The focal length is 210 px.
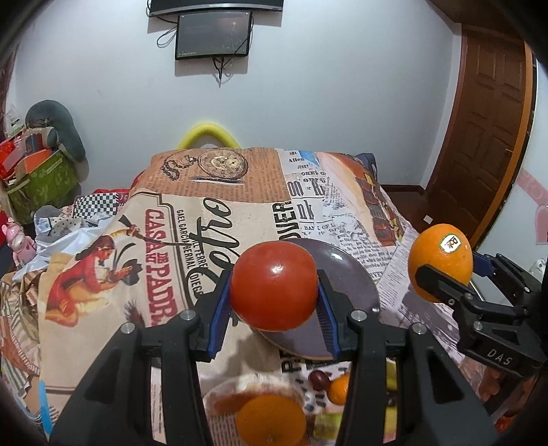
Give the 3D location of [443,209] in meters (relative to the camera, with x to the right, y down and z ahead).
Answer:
(1.688, -0.121, 1.619)

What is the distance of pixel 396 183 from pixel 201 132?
1.770 m

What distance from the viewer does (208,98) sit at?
3.342 feet

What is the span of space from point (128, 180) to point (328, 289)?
59.19 inches

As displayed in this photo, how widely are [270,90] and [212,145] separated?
0.490m

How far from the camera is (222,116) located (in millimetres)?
1110

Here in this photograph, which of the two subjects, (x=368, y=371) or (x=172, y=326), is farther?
(x=172, y=326)

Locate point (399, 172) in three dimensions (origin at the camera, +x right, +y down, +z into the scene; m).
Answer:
(1.182, -0.467, 1.718)

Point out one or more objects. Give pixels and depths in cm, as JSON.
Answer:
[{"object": "red tomato", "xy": [274, 286], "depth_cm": 9.1}, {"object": "newspaper-print tablecloth", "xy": [192, 220], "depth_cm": 37.1}, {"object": "dark plum", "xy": [319, 380], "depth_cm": 17.6}, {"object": "dark purple plate", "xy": [356, 274], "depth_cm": 30.0}]

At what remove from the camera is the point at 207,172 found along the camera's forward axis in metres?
0.465

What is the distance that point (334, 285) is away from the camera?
290 mm

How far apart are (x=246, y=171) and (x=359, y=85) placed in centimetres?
120.2

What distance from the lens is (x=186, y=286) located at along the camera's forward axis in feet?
0.840

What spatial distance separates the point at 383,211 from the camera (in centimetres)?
46.9

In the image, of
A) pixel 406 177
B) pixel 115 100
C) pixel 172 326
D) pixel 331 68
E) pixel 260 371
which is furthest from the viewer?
pixel 406 177

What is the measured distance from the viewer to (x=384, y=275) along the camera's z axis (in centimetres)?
31.1

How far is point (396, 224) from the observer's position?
0.436 metres

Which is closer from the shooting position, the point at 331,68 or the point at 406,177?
the point at 331,68
